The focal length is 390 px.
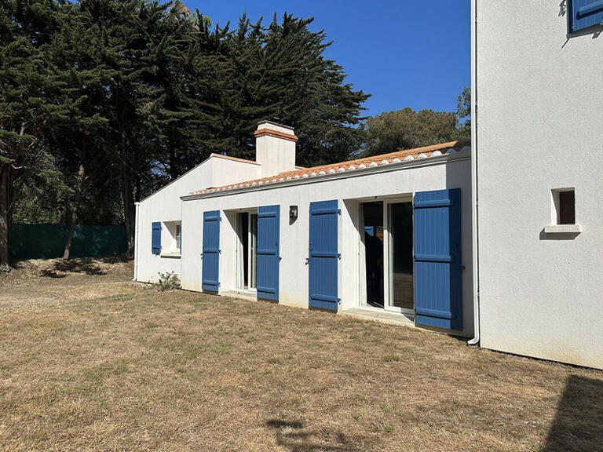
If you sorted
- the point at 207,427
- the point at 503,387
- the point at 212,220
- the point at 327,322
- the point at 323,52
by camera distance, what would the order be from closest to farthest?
the point at 207,427
the point at 503,387
the point at 327,322
the point at 212,220
the point at 323,52

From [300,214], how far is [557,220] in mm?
4315

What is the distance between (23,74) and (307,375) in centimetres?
1399

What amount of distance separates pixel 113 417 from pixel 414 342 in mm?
3537

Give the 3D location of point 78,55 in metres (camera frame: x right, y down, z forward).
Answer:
(-8.36, -6.41, 14.73)

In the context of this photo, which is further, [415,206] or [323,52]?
[323,52]

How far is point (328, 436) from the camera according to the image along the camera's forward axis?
2.66m

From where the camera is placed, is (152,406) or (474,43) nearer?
(152,406)

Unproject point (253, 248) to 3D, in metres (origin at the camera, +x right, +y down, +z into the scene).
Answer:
(-1.13, 0.52, 9.20)

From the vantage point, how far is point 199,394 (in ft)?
11.3

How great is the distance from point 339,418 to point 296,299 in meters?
4.64

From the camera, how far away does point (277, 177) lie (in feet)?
27.7

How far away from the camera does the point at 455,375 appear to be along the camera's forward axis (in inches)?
151

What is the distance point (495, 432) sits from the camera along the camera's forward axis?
2.70 meters

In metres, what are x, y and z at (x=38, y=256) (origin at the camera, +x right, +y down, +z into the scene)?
(-12.17, 1.43, 18.12)

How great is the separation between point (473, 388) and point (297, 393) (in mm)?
1563

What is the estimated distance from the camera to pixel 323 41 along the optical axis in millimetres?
23234

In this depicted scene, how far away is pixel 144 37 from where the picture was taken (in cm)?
1773

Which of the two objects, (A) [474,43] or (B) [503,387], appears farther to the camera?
(A) [474,43]

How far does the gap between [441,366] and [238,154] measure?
16.8 m

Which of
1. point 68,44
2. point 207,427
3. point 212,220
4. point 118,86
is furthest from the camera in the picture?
point 118,86

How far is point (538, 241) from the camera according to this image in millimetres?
4254

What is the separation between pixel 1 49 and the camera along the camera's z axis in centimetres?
1255
